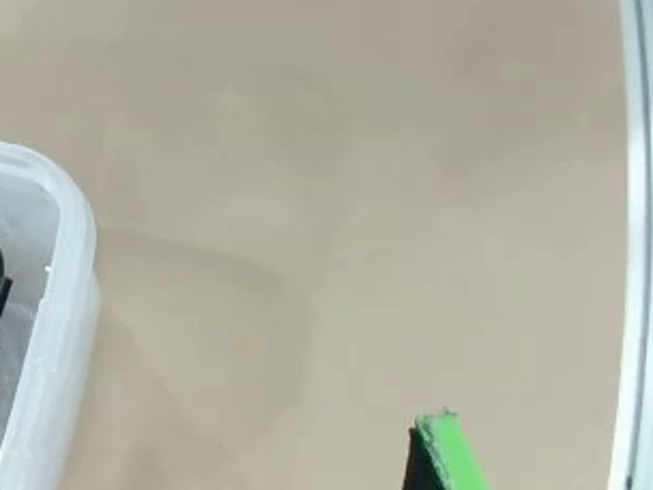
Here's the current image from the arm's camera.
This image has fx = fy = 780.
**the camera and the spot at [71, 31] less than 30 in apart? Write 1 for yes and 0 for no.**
1

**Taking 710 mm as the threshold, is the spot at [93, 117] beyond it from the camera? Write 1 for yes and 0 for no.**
0

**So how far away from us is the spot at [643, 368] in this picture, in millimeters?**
545 mm

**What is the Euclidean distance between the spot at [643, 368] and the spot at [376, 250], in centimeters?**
26.3 cm

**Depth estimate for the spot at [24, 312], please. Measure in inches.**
15.2 in

